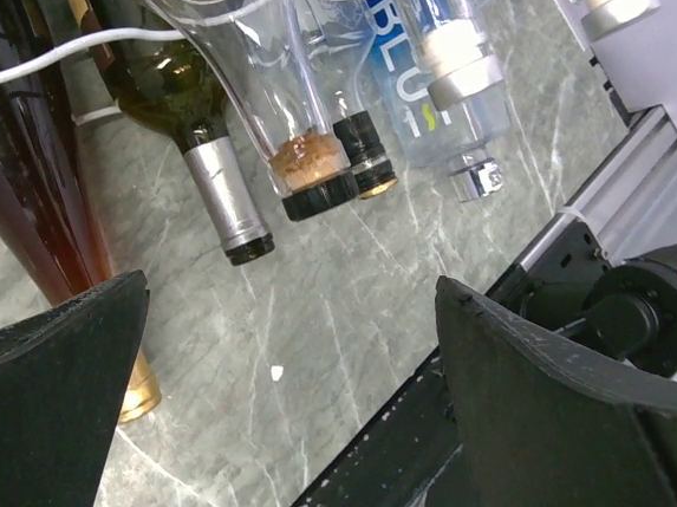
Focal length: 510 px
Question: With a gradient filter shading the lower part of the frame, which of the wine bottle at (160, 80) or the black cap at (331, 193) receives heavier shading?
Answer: The black cap

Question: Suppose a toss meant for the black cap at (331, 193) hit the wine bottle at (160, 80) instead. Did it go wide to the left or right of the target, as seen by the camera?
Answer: Left

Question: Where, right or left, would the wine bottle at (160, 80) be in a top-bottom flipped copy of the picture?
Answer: Left

